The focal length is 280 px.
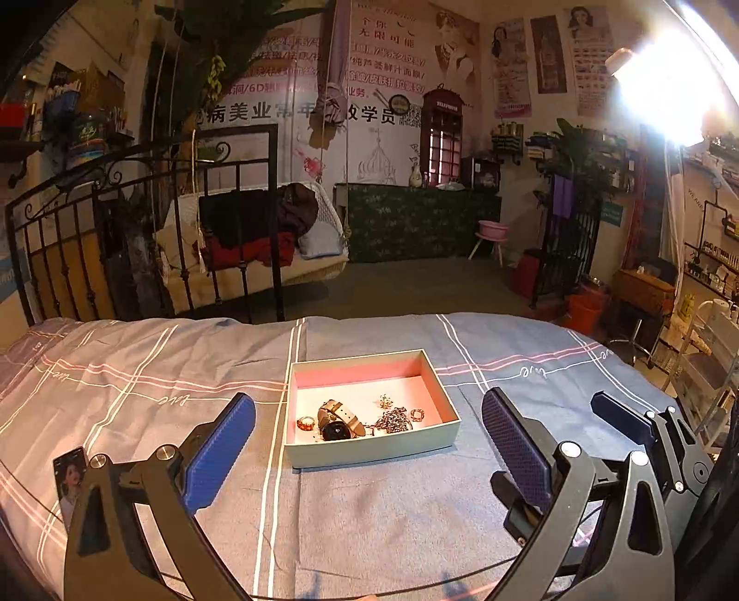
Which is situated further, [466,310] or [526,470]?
[466,310]

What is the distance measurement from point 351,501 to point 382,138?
3074mm

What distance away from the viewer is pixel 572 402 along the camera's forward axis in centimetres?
37.2

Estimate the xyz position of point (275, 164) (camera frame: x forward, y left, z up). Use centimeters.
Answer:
(82.7, 31.8, 49.3)

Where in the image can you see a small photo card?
(69,476)

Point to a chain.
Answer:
[393,421]

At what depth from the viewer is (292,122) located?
2.170m

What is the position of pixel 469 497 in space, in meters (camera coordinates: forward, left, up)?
(0.246, -0.108, -0.201)

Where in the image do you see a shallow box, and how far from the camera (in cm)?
[370, 451], 28.9 cm

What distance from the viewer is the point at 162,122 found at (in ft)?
4.049

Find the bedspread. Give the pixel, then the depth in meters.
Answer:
[370,518], 0.229 meters

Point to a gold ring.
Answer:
[305, 422]

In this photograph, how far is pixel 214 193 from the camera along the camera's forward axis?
1.486 m

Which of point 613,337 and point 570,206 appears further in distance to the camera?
point 613,337

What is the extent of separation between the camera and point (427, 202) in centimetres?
261.1

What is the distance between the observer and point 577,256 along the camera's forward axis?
210.4 cm

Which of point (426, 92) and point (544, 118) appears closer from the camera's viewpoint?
point (544, 118)

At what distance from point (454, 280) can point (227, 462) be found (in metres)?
2.393

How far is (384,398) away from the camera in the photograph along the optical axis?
38.7cm

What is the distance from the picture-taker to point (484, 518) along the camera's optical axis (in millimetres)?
217

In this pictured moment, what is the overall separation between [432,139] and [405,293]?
1967 millimetres

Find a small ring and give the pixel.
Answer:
(417, 414)

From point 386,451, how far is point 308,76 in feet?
9.859
